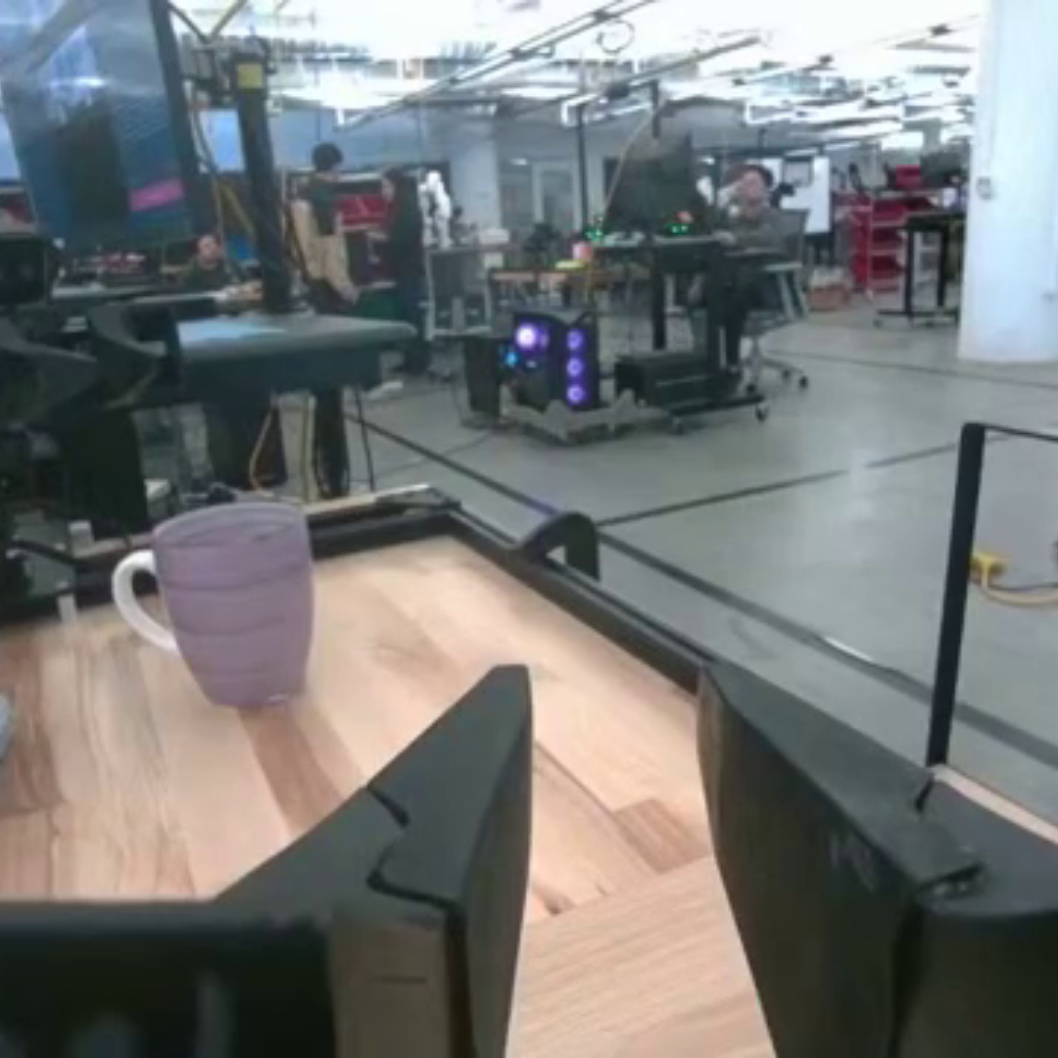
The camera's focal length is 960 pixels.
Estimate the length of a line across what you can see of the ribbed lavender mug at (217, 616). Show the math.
True size ≈ 11.4 cm
Edges: (204, 510), (228, 702)
Size in the image = √((228 - 204)² + (702 - 510)²) = 193 px
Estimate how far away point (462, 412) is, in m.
5.72
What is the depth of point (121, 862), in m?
0.41
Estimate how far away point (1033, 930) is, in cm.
4.7
